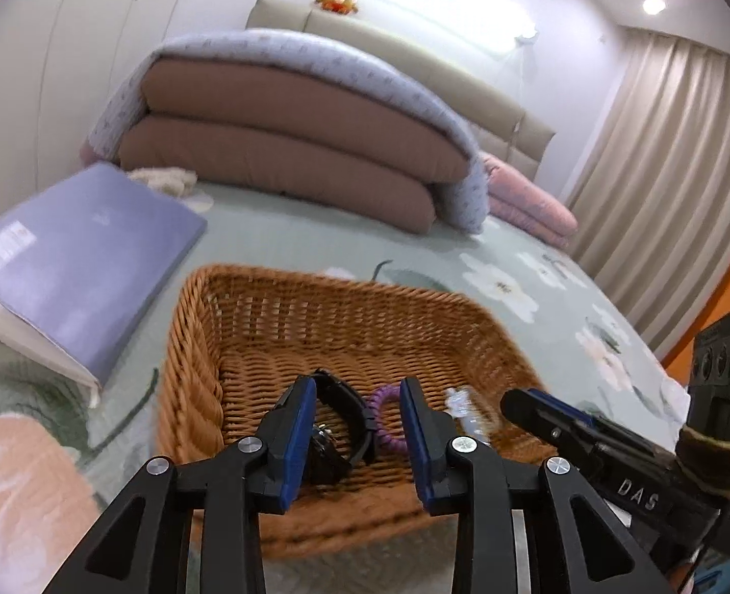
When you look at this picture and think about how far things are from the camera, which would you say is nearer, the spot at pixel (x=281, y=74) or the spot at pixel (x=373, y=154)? the spot at pixel (x=281, y=74)
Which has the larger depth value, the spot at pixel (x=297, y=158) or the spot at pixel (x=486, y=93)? the spot at pixel (x=486, y=93)
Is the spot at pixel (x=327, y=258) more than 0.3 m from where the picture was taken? yes
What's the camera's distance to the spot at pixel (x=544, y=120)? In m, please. 1.630 m
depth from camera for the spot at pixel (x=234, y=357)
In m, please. 0.220 m
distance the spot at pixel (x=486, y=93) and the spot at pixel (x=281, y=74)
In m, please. 1.496 m
